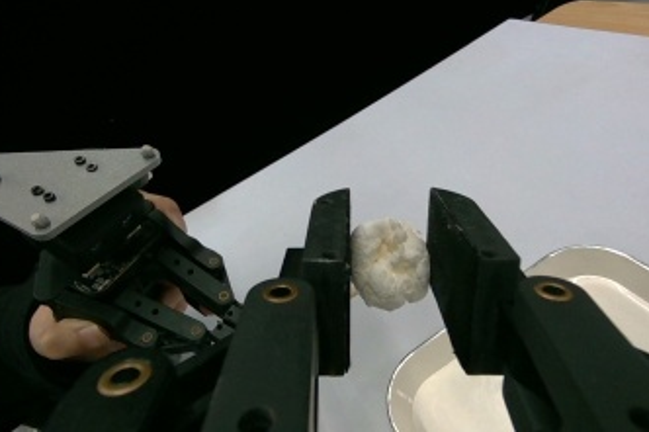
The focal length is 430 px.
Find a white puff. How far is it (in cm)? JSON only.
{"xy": [389, 251], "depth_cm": 8.5}
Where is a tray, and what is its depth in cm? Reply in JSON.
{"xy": [444, 399], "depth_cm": 21.9}
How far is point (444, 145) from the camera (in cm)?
39.7
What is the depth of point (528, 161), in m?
0.33
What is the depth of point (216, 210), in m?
0.48
